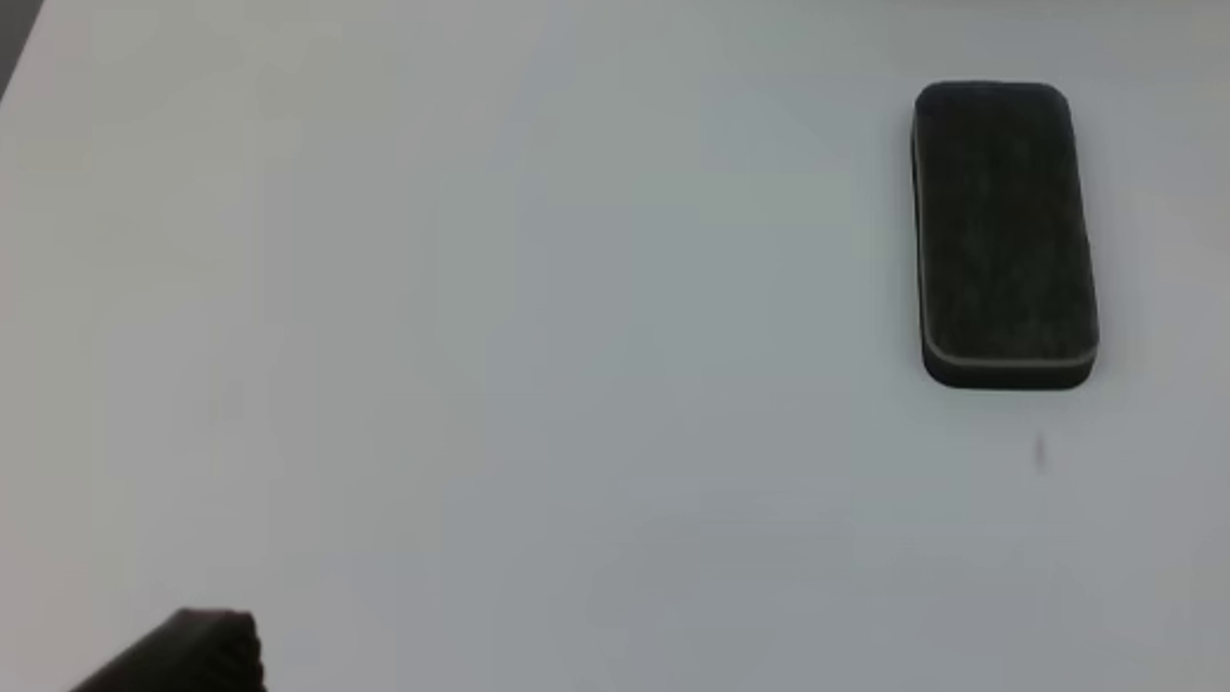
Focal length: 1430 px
Input: I'm curious how wide the eraser at [1006, 231] is.
Output: 0.051 metres
Input: Could you estimate how far the eraser at [1006, 231] is from the camera?
Output: 0.439 metres
Input: What depth does the camera see the tabletop at [536, 193] at?
Output: 0.472 metres
